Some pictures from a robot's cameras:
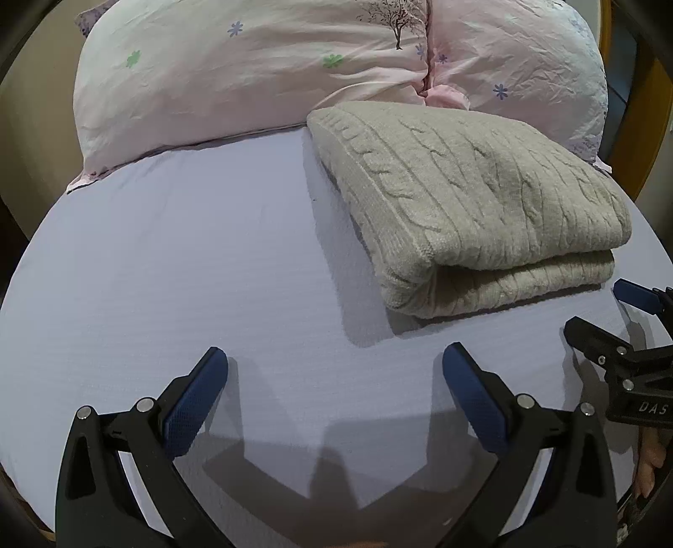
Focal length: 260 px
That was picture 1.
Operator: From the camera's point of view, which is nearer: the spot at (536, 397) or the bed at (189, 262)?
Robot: the spot at (536, 397)
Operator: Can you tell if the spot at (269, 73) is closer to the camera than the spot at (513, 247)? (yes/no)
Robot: no
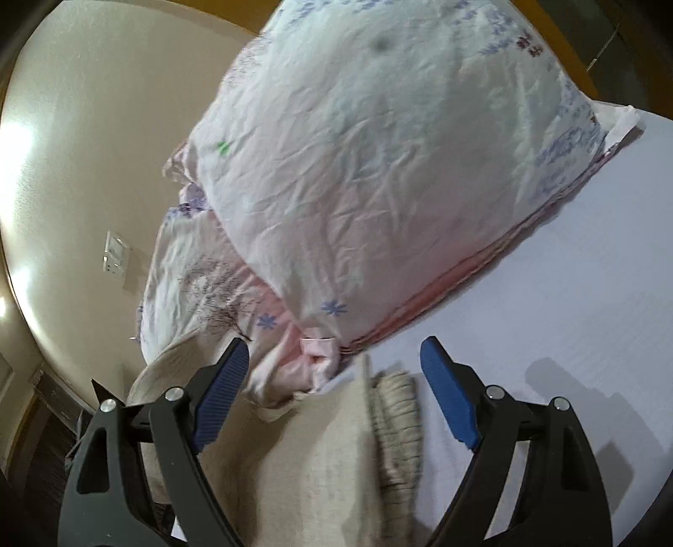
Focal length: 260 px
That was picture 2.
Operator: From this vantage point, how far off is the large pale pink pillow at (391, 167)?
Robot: around 17.3 cm
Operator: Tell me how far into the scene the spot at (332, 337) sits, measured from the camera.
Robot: around 29.6 cm
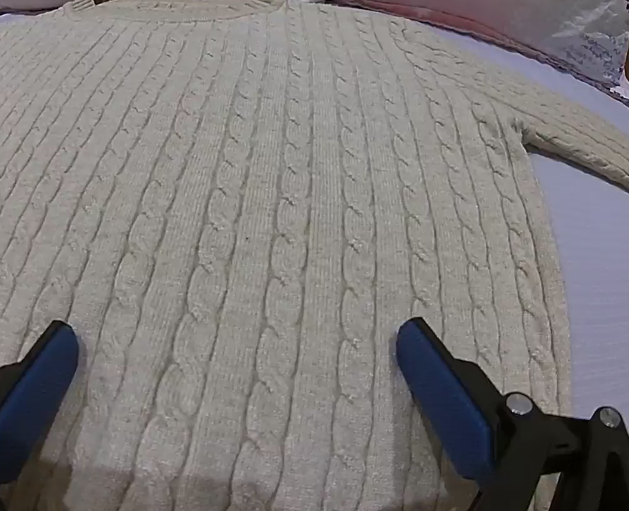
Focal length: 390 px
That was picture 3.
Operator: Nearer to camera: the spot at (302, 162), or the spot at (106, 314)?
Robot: the spot at (106, 314)
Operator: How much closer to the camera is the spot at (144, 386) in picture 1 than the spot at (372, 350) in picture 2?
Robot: 18.9 cm
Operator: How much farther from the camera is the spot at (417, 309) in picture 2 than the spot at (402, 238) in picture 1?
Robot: 16.5 cm
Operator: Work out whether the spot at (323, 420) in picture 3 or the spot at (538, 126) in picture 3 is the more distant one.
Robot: the spot at (538, 126) in picture 3
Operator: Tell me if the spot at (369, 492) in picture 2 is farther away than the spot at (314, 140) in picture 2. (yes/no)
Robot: no
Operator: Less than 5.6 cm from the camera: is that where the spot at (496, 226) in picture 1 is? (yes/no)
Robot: no
